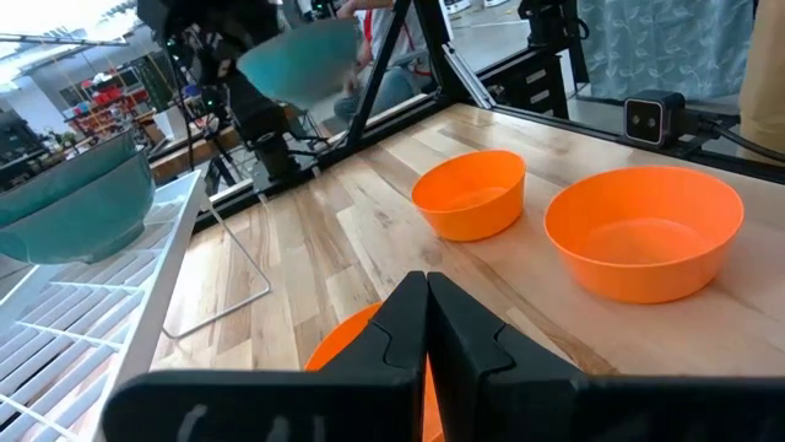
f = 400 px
<question>After a left-right mirror of this image, would the part of the rack at <82, 312> sit in the right or left half?</question>
<answer>right</answer>
<question>If the camera pans steadily, which direction, right or left, makes the rack at <82, 312> drop out of view soonest?</question>
<answer>right</answer>
<question>Is the orange mini bowl at <644, 221> lost if only the left half of the frame is kept?</question>
<answer>yes</answer>
